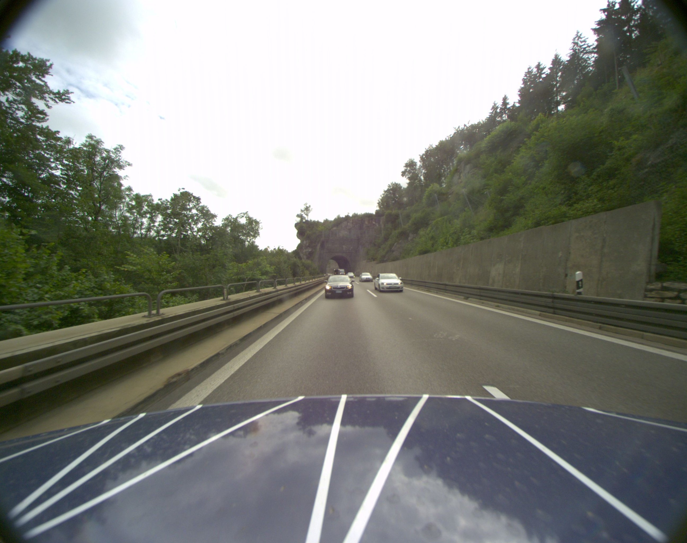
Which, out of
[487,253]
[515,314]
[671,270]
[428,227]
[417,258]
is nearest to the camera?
[671,270]

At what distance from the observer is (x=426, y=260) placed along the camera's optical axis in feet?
69.5

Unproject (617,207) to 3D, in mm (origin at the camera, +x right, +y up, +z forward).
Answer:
(10112, 2476, 8957)

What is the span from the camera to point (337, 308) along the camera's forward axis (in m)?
11.2

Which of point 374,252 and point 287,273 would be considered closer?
point 287,273

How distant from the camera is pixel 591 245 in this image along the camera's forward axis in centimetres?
682

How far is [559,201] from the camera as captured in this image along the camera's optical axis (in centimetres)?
1176

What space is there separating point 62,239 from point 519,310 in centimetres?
2562

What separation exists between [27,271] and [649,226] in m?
14.3

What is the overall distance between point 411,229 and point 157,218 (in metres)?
41.1

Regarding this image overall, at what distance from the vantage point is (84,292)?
642cm

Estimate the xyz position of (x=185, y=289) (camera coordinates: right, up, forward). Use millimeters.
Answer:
(-13530, -1281, 20552)

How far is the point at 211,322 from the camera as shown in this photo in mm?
5151

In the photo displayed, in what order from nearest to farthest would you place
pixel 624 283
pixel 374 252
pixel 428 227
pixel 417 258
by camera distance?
1. pixel 624 283
2. pixel 417 258
3. pixel 428 227
4. pixel 374 252

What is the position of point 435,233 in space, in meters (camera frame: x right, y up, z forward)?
(13.15, 5.85, 35.05)

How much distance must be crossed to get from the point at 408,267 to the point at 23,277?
26.5 m

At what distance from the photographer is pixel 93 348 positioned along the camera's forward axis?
2908 mm

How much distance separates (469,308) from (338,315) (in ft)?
18.0

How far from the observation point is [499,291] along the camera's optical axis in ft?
34.7

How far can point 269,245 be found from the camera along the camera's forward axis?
6616cm

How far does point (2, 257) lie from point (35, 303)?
1.25 meters

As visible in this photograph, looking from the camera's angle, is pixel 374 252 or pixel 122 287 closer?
pixel 122 287

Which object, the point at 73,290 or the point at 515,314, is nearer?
the point at 73,290
